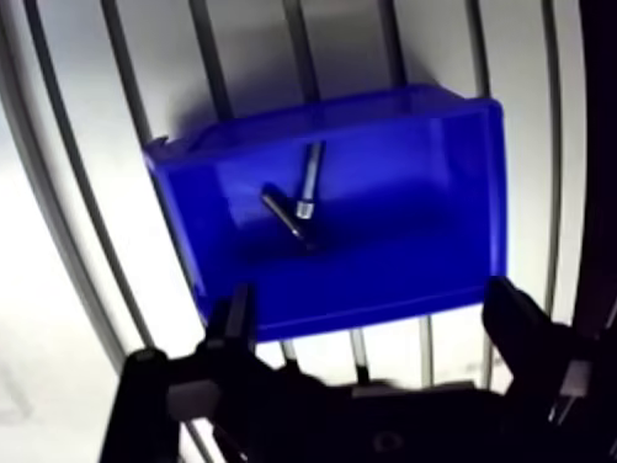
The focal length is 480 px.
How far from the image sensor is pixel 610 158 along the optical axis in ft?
4.156

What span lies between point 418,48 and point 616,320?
5.957ft

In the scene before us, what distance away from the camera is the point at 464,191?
0.249 metres

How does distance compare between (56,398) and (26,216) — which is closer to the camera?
(26,216)

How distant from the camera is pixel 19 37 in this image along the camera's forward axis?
0.754ft

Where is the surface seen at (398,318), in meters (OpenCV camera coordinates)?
(0.047, 0.045, 0.243)

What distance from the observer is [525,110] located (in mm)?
260

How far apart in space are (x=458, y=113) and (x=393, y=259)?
0.105 m

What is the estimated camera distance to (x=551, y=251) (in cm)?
30.8

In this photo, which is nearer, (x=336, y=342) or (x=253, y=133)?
(x=253, y=133)

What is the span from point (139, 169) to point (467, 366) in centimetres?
27.7

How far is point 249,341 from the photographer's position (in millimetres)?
132

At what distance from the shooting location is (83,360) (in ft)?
1.045

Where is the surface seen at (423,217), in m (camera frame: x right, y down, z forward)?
(0.070, -0.009, 0.285)

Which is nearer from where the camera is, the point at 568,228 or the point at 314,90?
the point at 314,90

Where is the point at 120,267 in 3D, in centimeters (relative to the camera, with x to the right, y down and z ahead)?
(-12.9, 2.5, 30.7)

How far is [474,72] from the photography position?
25.2cm

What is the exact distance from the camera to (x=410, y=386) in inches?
13.80

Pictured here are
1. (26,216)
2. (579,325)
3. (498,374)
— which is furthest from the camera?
(579,325)

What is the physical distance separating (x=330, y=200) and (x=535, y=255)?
152 millimetres

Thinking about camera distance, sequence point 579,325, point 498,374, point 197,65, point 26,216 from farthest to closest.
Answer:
point 579,325, point 498,374, point 26,216, point 197,65

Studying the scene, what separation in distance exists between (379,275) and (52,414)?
307 mm

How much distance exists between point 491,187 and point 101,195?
0.225 meters
